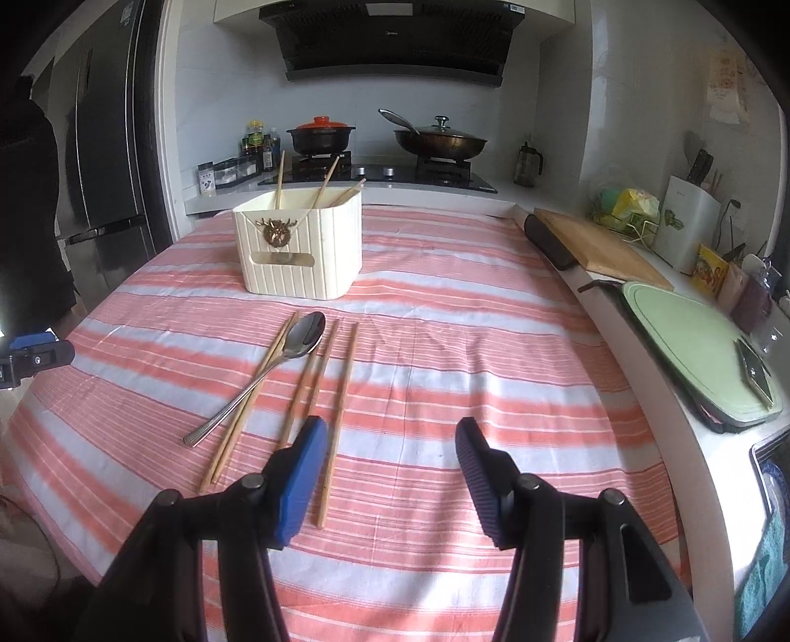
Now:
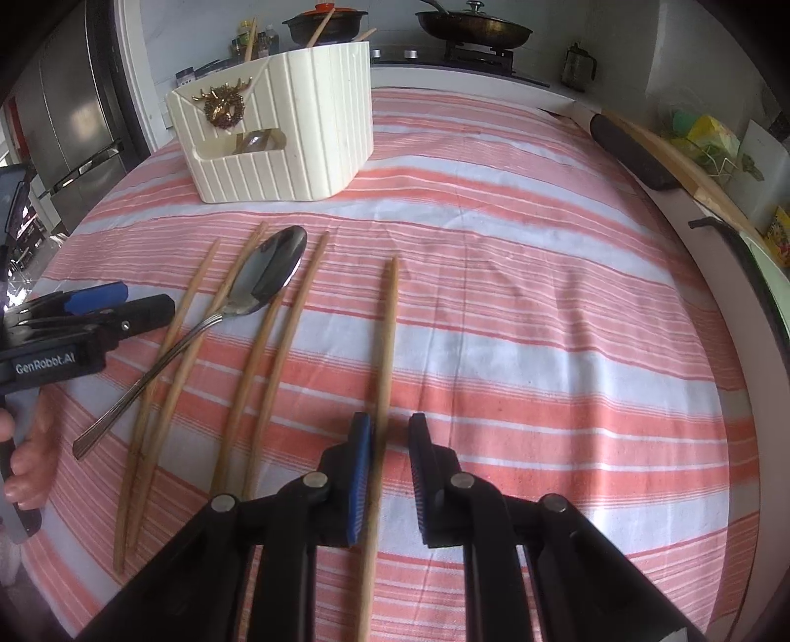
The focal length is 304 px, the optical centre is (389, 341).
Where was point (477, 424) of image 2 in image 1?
[418, 404]
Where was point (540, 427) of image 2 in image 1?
[451, 406]
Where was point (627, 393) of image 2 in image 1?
[509, 392]
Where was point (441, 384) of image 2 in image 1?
[400, 389]
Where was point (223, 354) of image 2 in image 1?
[284, 377]
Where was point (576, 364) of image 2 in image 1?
[475, 378]
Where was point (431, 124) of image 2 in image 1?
[400, 242]
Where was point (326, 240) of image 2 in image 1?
[338, 323]
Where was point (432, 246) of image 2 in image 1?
[397, 327]
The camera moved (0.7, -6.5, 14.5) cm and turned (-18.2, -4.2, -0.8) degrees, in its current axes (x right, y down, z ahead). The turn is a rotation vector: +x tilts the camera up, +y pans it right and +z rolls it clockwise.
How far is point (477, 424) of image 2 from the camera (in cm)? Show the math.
Same point in image 1: (418, 404)
Lens distortion: small
Corrected for the turn = (418, 404) rotated by (18.2, 4.2, 0.8) degrees = (440, 307)
Parallax in y = 307 − 424 = -117 px
Pixels from centre = 307 − 341 = -34 px
Depth = (focal length × move down − pixels from centre × move ahead) ÷ parallax = (304 × (-6.5) − (-34) × 14.5) ÷ (-117) = (-1976 − (-493)) ÷ (-117) = -1483 ÷ (-117) = 12.7 cm
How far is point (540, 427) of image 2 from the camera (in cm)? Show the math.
Same point in image 1: (451, 406)
Lens distortion: too large to triangulate
Estimated depth ≈ 12.2 cm
